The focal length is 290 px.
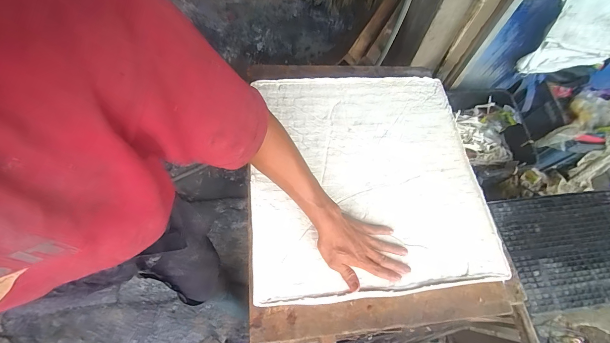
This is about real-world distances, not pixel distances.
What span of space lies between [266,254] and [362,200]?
0.217m

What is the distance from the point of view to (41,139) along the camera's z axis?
0.558 ft

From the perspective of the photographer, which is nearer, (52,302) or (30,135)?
(30,135)

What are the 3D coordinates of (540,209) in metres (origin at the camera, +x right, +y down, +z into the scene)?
(0.926, 0.149, 1.150)

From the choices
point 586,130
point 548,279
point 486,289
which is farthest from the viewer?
point 586,130

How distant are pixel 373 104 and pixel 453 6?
2.018 feet

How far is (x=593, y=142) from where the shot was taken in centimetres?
131.0

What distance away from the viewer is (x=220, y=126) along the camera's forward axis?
0.270 m

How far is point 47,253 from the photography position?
0.820 ft

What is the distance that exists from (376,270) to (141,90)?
0.468m

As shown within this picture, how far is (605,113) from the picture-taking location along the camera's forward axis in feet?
4.470

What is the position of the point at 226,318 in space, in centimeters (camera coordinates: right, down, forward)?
(-31.6, 59.6, 118.1)

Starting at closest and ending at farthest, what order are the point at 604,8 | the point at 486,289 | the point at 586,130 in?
the point at 486,289 < the point at 604,8 < the point at 586,130

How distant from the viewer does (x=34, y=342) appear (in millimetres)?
1139

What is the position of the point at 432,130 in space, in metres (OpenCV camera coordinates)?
(0.298, -0.096, 0.683)

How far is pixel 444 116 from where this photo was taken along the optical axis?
2.311 ft

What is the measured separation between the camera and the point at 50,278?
30.8 cm

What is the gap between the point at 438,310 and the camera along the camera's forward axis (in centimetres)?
53.9

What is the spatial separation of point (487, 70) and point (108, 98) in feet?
5.646

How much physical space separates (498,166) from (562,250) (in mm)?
403

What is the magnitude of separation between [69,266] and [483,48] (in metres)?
1.450

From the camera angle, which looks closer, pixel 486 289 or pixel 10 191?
pixel 10 191

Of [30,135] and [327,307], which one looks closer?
[30,135]
